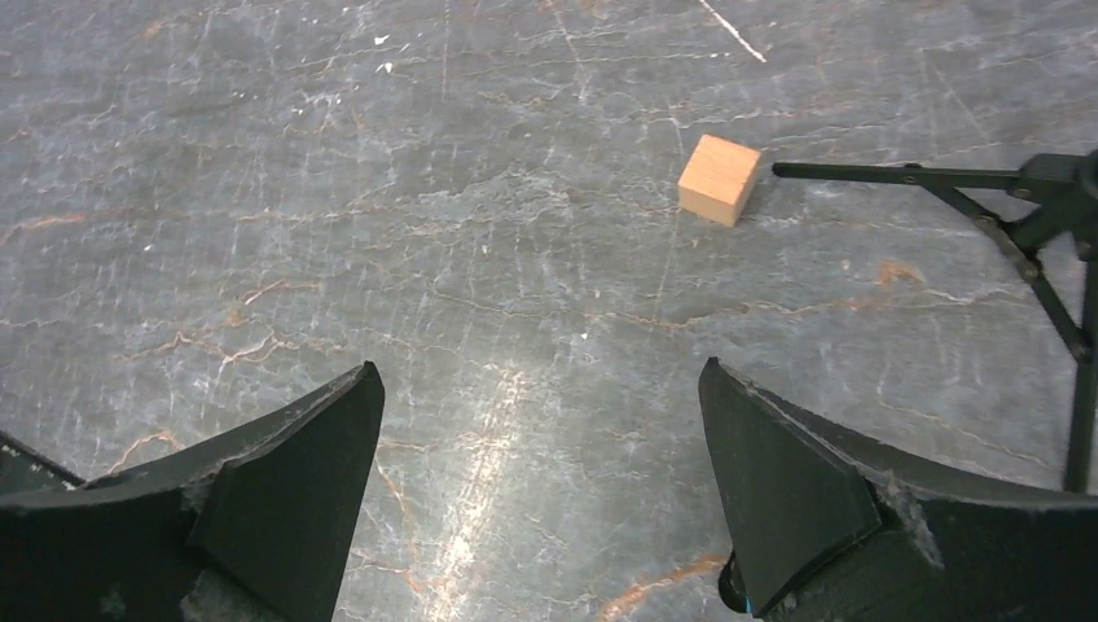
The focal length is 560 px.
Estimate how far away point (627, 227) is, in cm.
30.6
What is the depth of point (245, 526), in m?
0.082
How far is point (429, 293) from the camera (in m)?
0.331
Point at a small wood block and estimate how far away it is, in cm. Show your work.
Position in the image: (720, 179)
Edges: (704, 218), (729, 142)
Size in the image = sqrt((729 - 704)^2 + (218 - 142)^2) = 80 px
Physical size: about 3.9 cm
Distance from the camera = focal length * physical size / size in the image = 560 * 3.9 / 80 = 27.3 cm
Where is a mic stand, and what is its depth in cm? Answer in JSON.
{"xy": [1037, 220], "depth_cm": 22.0}
